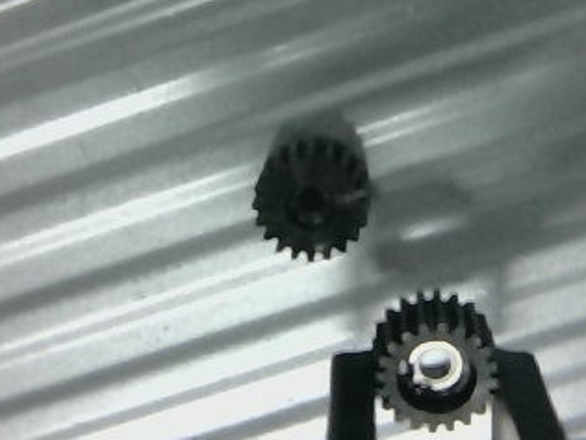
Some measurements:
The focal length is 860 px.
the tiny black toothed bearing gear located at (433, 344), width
1.9 centimetres.
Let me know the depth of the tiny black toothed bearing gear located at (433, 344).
14.7 centimetres.
